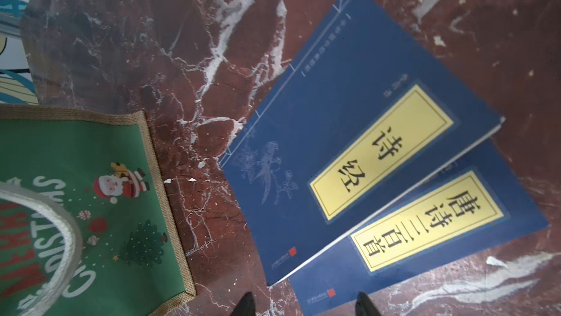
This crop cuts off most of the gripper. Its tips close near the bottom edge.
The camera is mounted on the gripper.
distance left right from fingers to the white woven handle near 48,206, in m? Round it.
For the white woven handle near 48,206: 0.21 m left.
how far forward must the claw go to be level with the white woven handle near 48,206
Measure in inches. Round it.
I'd say 3 in.
